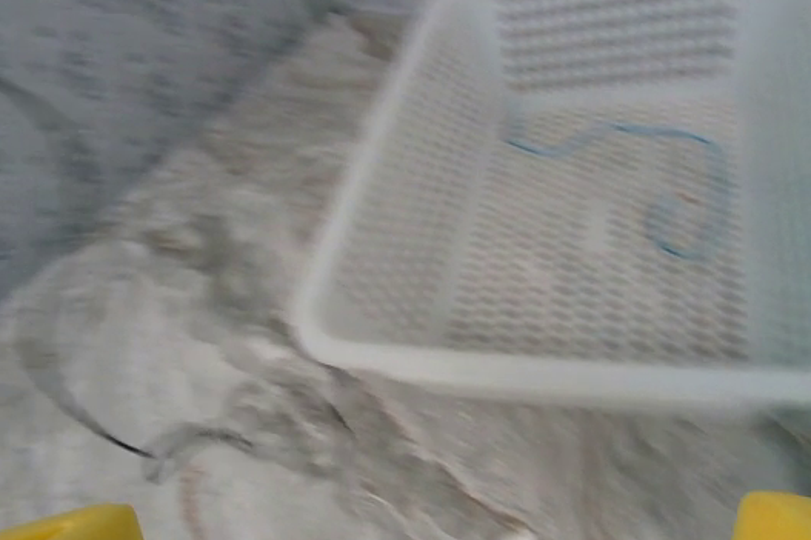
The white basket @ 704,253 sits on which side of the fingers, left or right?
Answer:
right
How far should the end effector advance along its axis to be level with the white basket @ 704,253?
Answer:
27.6 cm
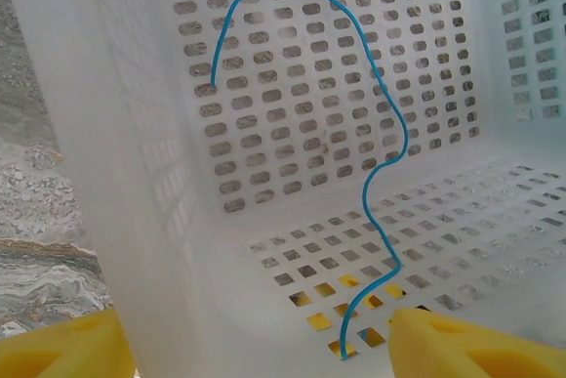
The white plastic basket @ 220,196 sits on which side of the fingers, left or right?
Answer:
left
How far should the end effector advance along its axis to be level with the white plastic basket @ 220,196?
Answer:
9.6 cm
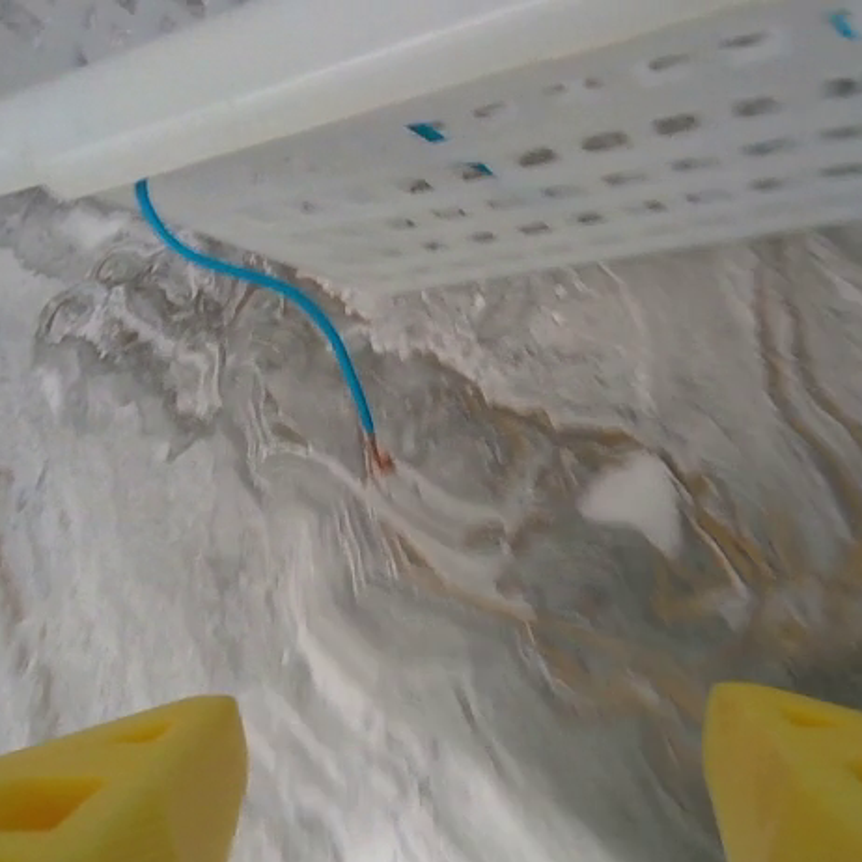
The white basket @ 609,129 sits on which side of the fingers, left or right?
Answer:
right
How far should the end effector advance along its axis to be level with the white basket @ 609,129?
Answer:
3.9 cm
